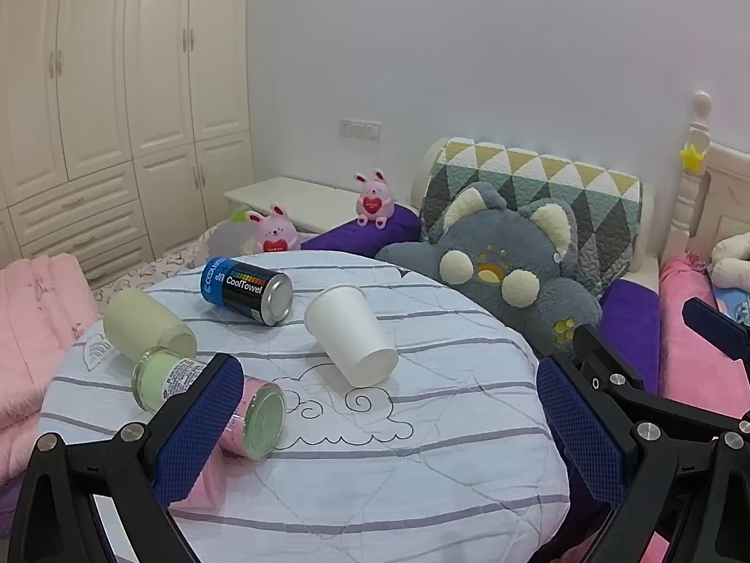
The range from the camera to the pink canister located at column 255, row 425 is 9.1 inches.
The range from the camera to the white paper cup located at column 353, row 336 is 12.5 inches.
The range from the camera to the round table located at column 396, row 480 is 9.1 inches.
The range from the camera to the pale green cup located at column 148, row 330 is 11.6 inches.
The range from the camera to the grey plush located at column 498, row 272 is 33.6 inches.
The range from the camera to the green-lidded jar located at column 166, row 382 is 9.4 inches.
